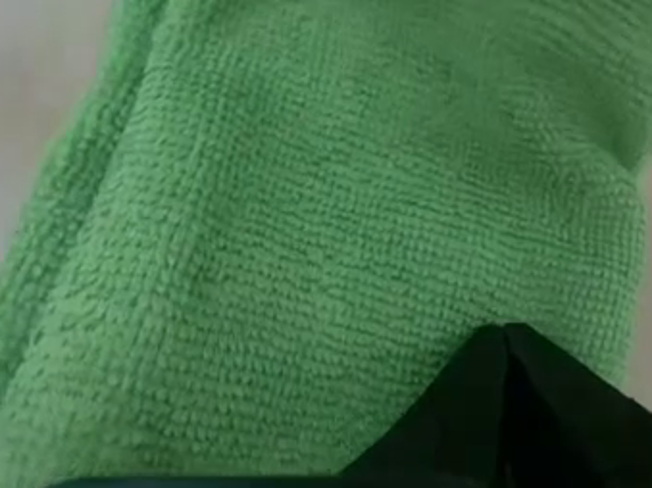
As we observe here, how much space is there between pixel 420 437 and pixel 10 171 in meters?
0.085

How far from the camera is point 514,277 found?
11.0 centimetres

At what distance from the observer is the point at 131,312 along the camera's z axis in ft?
0.332

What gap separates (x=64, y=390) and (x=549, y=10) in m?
0.111

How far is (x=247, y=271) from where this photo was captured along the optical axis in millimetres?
106

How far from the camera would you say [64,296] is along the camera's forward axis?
102 mm

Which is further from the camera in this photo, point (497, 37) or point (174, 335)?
point (497, 37)

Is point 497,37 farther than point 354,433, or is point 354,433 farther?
point 497,37

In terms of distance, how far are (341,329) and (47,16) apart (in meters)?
0.080

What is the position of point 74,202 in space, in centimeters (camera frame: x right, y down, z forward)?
(-3.9, -0.7, 10.8)

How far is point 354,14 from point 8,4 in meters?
0.063

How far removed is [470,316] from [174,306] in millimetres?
49

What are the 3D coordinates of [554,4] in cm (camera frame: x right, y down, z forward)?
(4.7, -5.0, 12.2)

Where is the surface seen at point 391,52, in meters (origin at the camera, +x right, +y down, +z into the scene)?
(0.013, -0.037, 0.120)

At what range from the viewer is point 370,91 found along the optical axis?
11.8 cm

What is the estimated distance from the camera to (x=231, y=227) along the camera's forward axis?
4.23 inches

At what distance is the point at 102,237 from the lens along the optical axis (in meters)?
0.105

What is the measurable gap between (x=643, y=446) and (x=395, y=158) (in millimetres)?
69

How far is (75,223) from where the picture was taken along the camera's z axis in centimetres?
10.7

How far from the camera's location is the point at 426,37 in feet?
0.399
